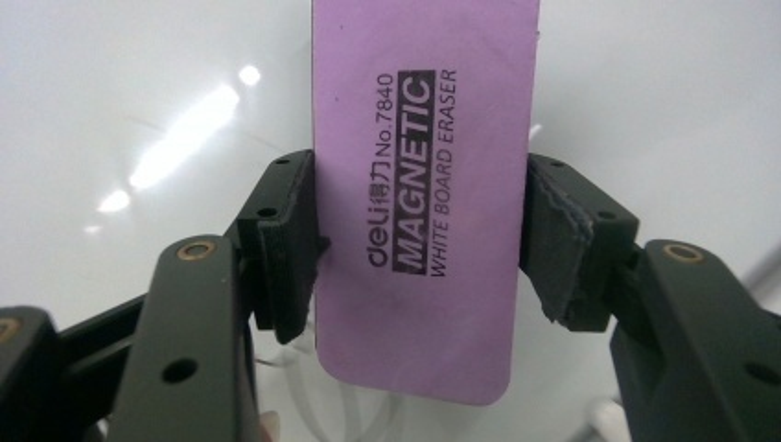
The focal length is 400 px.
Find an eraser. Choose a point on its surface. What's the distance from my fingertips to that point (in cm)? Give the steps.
Where the fingertips would meet: at (408, 203), depth: about 10.8 cm
Eraser: at (424, 63), depth: about 8.9 cm
Ahead = object depth - fingertip depth = 8.9 - 10.8 = -1.9 cm
Right of the fingertips: about 0.3 cm
Down from the fingertips: about -3.1 cm
Total distance = sqrt(ahead^2 + right^2 + down^2) = sqrt((-1.9)^2 + 0.3^2 + (-3.1)^2) = 3.6 cm
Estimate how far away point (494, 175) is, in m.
0.090
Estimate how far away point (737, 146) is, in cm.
14.0
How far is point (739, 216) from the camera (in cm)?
14.5
